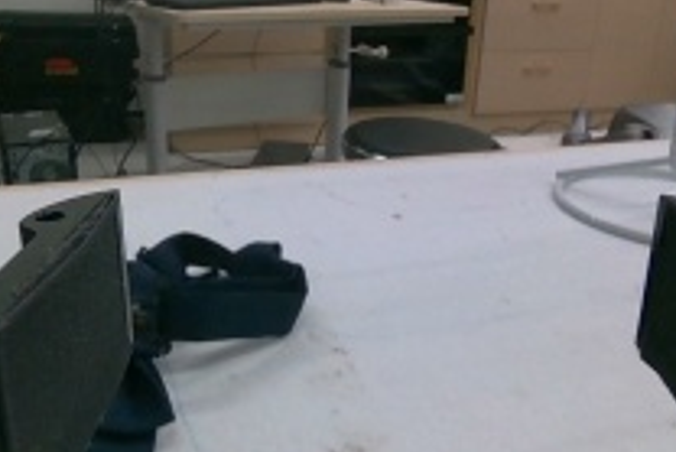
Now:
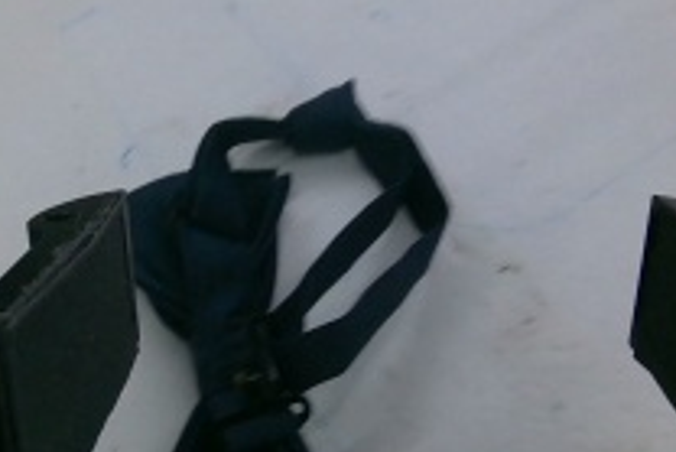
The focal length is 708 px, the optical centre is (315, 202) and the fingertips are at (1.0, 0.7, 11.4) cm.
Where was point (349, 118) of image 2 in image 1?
[270, 258]
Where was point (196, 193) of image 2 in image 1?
[167, 287]
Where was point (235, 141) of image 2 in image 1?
[192, 260]
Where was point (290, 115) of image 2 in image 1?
[233, 251]
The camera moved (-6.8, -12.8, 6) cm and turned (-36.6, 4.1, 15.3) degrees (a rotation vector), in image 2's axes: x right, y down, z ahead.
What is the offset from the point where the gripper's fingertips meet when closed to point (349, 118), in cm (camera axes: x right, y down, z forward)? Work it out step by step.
In image 1: (270, 258)
Lens distortion: small
Corrected for the turn = (270, 258) rotated by (36.6, -4.1, -15.3) degrees = (156, -216)
Shift in y = -216 - 118 = -334 px
Pixels from centre = -216 - 202 = -418 px
Depth = (focal length * move down - pixels from centre * move ahead) / shift = (708 * (-12.8) - (-418) * 6) / (-334) = (-9062.4 - (-2508)) / (-334) = -6554.4 / (-334) = 19.6 cm
Right of the camera = (x - centre x) * depth / focal length = (349 - 315) * 19.6 / 708 = 0.9 cm
Down from the camera = (y - centre y) * depth / focal length = (118 - 202) * 19.6 / 708 = -2.3 cm
From the fingertips = (right, down, depth) - fingertips = (0.9, -2.3, 19.6) - (1.0, 0.7, 11.4) = (-0.1, -3.0, 8.2) cm
Between the fingers? no
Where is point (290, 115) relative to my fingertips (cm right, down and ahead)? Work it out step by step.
In image 1: (233, 251)
Lens distortion: small
Corrected for the turn = (233, 251) rotated by (36.6, -4.1, -15.3) degrees = (111, -213)
Shift in y = -213 - 115 = -328 px
Pixels from centre = -213 - 202 = -415 px
Depth = (focal length * move down - pixels from centre * move ahead) / shift = (708 * (-12.8) - (-415) * 6) / (-328) = (-9062.4 - (-2490)) / (-328) = -6572.4 / (-328) = 20.0 cm
Right of the camera = (x - centre x) * depth / focal length = (290 - 315) * 20.0 / 708 = -0.7 cm
Down from the camera = (y - centre y) * depth / focal length = (115 - 202) * 20.0 / 708 = -2.5 cm
From the fingertips = (right, down, depth) - fingertips = (-0.7, -2.5, 20.0) - (1.0, 0.7, 11.4) = (-1.7, -3.2, 8.6) cm
Between the fingers? no
